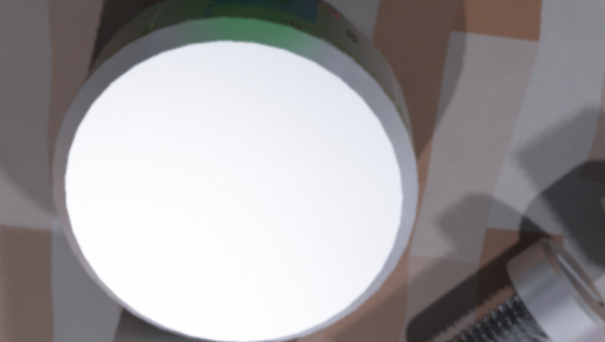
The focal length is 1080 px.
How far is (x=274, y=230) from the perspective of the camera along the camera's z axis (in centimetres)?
25.2

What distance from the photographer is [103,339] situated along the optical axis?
1.012 ft

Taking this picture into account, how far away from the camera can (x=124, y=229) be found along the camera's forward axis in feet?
0.83

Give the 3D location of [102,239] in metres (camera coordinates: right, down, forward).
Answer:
(-0.047, 0.016, 0.254)

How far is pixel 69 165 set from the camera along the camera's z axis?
246 millimetres

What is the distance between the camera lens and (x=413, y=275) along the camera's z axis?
0.974 feet

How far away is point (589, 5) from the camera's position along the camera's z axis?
26.3cm

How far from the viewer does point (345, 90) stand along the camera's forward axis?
0.24 meters

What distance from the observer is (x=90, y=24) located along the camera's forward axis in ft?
0.88

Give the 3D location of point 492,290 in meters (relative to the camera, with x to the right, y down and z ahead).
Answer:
(0.053, 0.033, 0.298)
